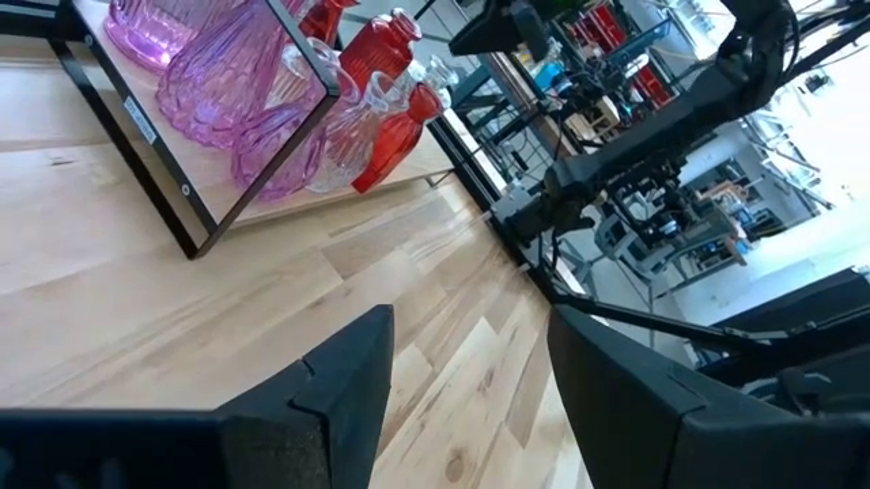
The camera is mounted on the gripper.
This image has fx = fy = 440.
[request] Which gripper side, left or right, should face away from the pink vase at (219, 76) for a sideways push, as the camera sees it?
[A] left
[B] right
[reply] B
[request] Does hugging the left side of the frame give less or more clearance from the pink vase at (219, 76) than hugging the right side?
[A] less
[B] more
[reply] A
[request] Gripper's trailing side when heading for the red vase at (397, 140), camera view: right or left?
[A] left
[B] right
[reply] B
[request] Suppose a grasp at the current spot misses the red vase at (397, 140). Seen from the camera, which side of the empty grasp is the red vase at (397, 140) on, left or right?
[A] right
[B] left
[reply] B
